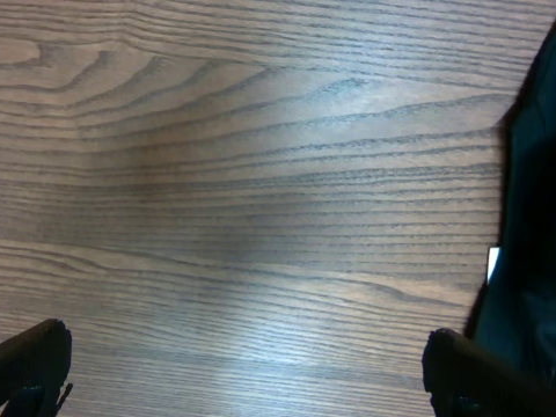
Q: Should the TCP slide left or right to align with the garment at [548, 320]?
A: right
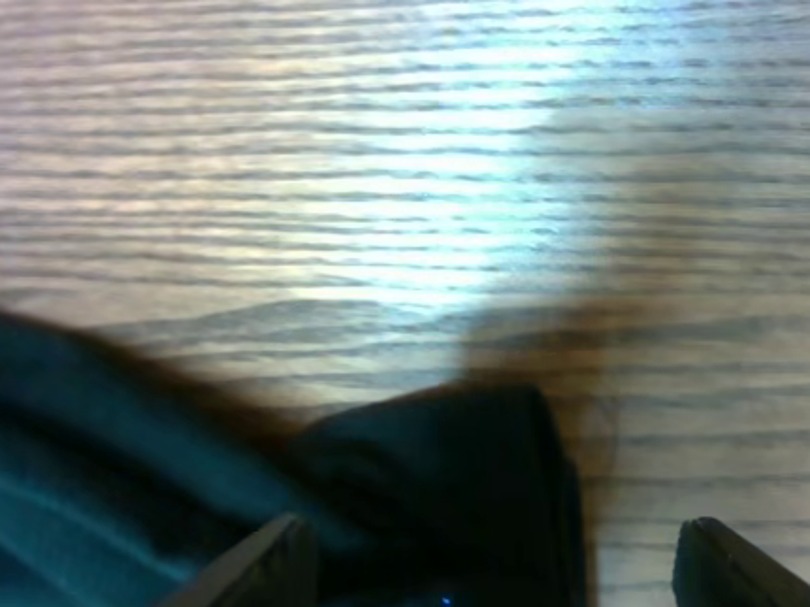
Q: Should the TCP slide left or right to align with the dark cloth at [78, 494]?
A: left
